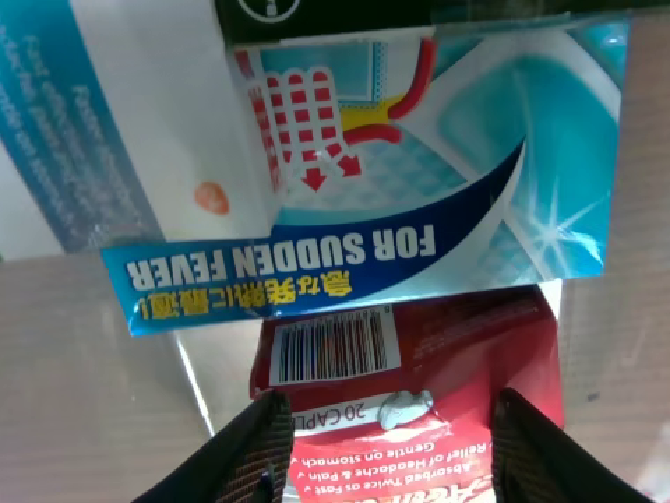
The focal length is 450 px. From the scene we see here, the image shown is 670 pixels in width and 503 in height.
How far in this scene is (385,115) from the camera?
7.8 cm

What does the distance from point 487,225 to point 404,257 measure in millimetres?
17

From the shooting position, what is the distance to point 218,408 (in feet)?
0.499

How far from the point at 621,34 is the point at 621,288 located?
0.079m

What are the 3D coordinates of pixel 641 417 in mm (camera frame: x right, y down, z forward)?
(103, 56, 142)

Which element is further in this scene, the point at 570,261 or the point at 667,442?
the point at 667,442

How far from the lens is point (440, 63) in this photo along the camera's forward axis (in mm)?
73

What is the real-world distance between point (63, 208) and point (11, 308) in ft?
0.332

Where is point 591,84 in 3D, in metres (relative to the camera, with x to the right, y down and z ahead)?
(0.043, -0.028, 0.073)

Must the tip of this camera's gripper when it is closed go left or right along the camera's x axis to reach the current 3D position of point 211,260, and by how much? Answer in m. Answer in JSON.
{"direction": "left", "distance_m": 0.033}

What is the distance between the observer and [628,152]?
0.107m

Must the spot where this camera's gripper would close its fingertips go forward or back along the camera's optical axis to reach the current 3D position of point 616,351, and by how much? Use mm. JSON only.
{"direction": "forward", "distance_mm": 37}

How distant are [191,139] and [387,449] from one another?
2.86 inches

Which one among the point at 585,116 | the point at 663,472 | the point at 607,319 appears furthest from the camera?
the point at 663,472

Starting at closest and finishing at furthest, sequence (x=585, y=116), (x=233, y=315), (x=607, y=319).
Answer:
(x=585, y=116)
(x=233, y=315)
(x=607, y=319)

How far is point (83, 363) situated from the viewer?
14.8 centimetres

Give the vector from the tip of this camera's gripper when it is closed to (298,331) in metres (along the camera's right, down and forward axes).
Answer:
(-0.017, -0.016, 0.009)

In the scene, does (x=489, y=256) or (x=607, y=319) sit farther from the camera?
(x=607, y=319)

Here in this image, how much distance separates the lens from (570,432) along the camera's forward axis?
0.480 feet

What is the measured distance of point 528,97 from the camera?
0.244ft

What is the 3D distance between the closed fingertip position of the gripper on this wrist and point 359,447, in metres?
0.008

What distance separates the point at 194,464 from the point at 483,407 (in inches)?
2.26

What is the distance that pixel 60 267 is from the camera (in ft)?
0.440

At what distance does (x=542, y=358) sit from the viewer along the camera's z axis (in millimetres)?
93

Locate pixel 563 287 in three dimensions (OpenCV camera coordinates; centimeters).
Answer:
(6.6, 1.0, 12.4)

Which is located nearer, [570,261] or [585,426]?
[570,261]
